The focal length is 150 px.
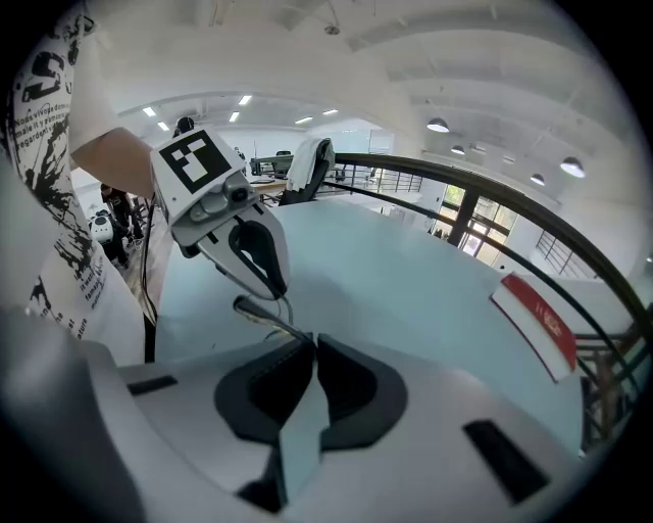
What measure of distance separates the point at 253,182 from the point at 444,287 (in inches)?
68.06

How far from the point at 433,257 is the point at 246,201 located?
1.546 feet

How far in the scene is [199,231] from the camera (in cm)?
12.8

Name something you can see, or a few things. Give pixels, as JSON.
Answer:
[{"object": "red booklet", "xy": [537, 321]}]

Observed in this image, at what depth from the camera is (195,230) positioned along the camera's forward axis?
126 millimetres

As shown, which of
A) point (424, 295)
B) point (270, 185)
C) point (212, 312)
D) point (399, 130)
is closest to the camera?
point (212, 312)

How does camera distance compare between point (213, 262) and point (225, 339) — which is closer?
point (213, 262)

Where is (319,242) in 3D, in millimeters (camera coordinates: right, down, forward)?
(2, -48, 427)

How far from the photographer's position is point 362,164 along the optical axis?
87.6 cm

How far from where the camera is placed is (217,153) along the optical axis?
4.61 inches

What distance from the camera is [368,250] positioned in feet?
1.315

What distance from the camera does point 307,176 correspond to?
1.017m

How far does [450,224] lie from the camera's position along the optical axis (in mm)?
595

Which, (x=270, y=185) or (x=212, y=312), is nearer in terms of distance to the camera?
(x=212, y=312)

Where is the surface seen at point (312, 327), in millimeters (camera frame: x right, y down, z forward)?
(-9, 100, 216)

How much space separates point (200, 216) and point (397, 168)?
2.961 feet

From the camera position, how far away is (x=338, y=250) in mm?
393

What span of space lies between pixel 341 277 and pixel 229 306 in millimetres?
217
